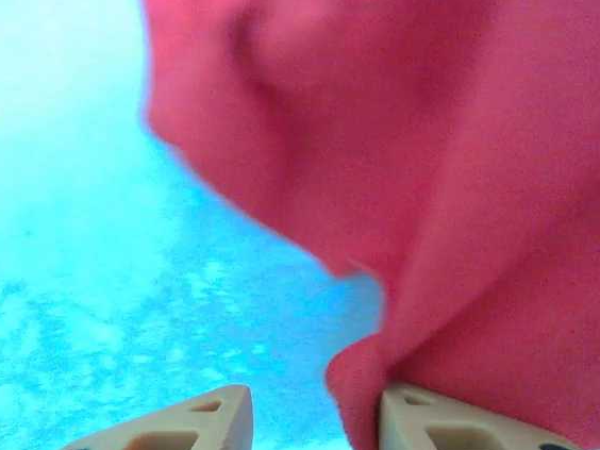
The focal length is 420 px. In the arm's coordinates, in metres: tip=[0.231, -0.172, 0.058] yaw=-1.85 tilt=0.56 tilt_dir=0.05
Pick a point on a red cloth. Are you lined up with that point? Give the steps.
Red cloth: at (376, 105)
Going straight down, the gripper lands at: (336, 362)
Offset right in the picture ≈ 0.014 m
Offset up in the picture ≈ 0.084 m
Picture right, in the arm's axes = (cos(yaw), sin(yaw)) = (cos(-1.85), sin(-1.85)) = (-0.276, -0.961)
Picture up, in the arm's axes = (-sin(yaw), cos(yaw)) = (0.961, -0.276)
Move = offset right * picture right + offset up * picture up = 0.014 * (-0.276, -0.961) + 0.084 * (0.961, -0.276) = (0.077, -0.037) m
Target = tip + move = (0.231, -0.172) + (0.077, -0.037) = (0.308, -0.209) m
Distance to move = sqrt(0.077^2 + (-0.037)^2) = 0.085 m
Lined up (within 0.02 m)? 0.085 >= 0.02, so no
